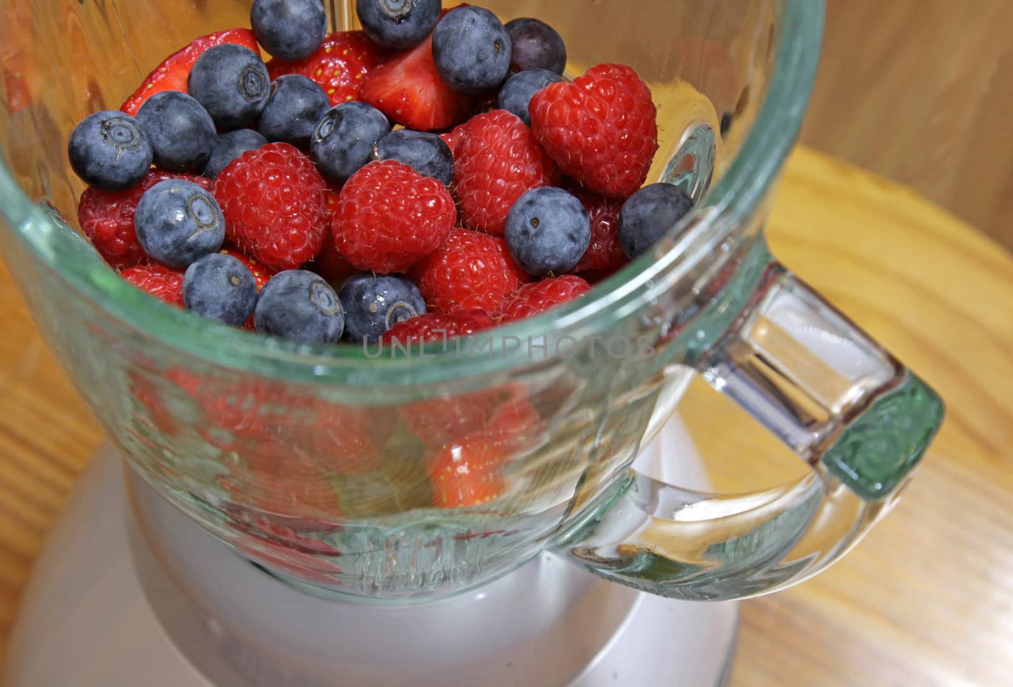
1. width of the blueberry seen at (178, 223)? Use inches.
0.6 inches.
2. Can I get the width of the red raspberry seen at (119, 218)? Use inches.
0.9 inches.
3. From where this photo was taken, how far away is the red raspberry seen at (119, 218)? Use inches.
11.4 inches.
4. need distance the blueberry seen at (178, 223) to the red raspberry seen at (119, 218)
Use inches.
0.7 inches.
